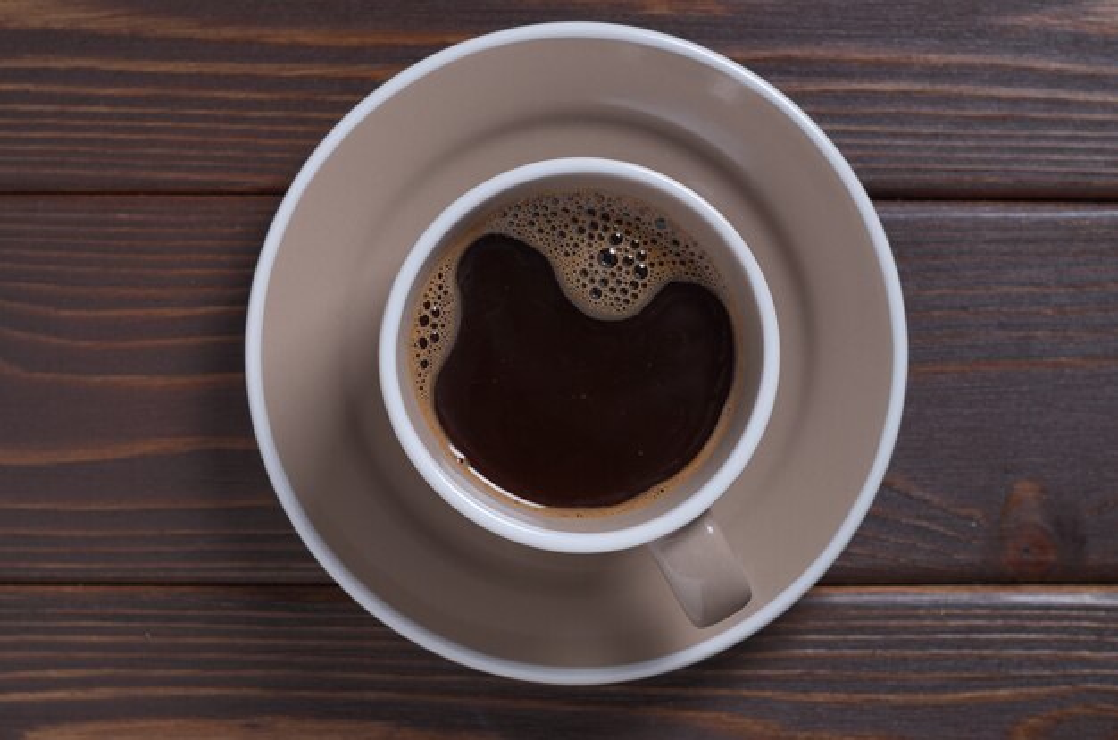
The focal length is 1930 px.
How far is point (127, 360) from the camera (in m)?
0.451
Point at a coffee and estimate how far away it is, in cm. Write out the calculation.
Position in the image: (575, 353)
Edges: (429, 274), (718, 424)
Apparent size = √((718 − 429)² + (424 − 274)²) = 326 px
Real size ≈ 7.2 cm
Distance from the camera = focal length × real size / apparent size = 1930 × 7.2 / 326 = 42.6 cm
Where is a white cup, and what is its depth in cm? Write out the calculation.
Position in the image: (683, 501)
Edges: (493, 179), (725, 615)
Apparent size = √((725 − 493)² + (615 − 179)²) = 494 px
Real size ≈ 10.2 cm
Distance from the camera = focal length × real size / apparent size = 1930 × 10.2 / 494 = 39.9 cm
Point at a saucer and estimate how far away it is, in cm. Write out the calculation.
Position in the image: (499, 136)
Edges: (290, 517), (847, 168)
Apparent size = √((847 − 290)² + (517 − 168)²) = 657 px
Real size ≈ 14.3 cm
Distance from the camera = focal length × real size / apparent size = 1930 × 14.3 / 657 = 42.0 cm
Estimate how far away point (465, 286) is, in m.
0.421
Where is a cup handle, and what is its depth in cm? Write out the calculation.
Position in the image: (702, 571)
Edges: (677, 529), (727, 615)
Apparent size = √((727 − 677)² + (615 − 529)²) = 99 px
Real size ≈ 2.0 cm
Distance from the camera = focal length × real size / apparent size = 1930 × 2.0 / 99 = 39.0 cm
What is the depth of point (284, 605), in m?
0.455
